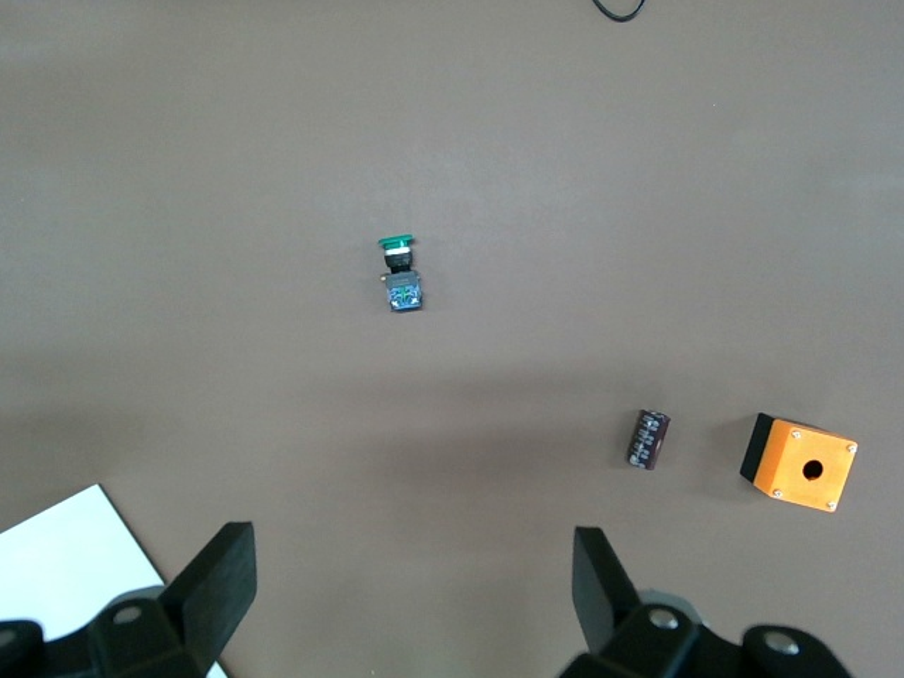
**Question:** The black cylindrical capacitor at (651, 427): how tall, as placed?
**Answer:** 2.5 cm

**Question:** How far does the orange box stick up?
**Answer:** 6.1 cm

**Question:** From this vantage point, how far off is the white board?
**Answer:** 57.1 cm

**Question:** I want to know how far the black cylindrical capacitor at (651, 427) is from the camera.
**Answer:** 60.0 cm

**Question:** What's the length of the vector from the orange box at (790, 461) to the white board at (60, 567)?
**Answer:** 77.3 cm

